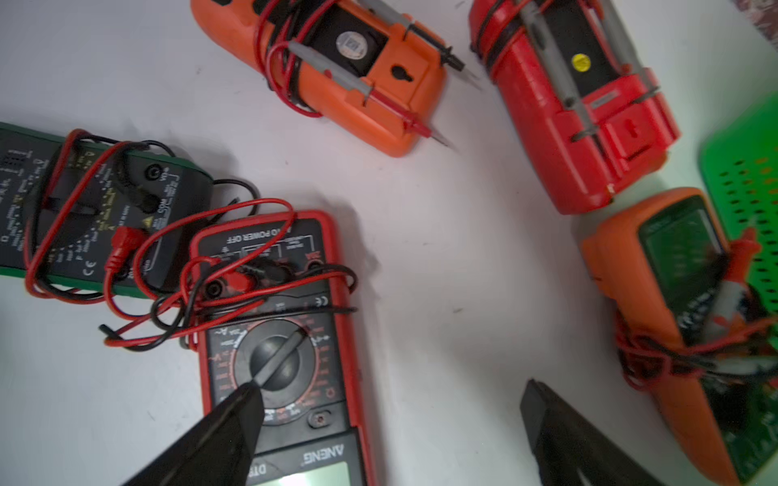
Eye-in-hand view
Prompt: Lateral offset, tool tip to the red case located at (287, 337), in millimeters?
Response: Left 59 millimeters

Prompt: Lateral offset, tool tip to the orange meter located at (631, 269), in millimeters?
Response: Right 148 millimeters

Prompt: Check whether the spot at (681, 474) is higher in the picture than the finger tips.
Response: No

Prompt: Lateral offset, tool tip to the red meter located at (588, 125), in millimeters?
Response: Right 124 millimeters

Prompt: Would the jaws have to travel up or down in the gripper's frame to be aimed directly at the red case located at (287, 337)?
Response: Down

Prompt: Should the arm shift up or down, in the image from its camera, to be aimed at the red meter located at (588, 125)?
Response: Up

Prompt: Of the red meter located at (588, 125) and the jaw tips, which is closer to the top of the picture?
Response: The red meter located at (588, 125)

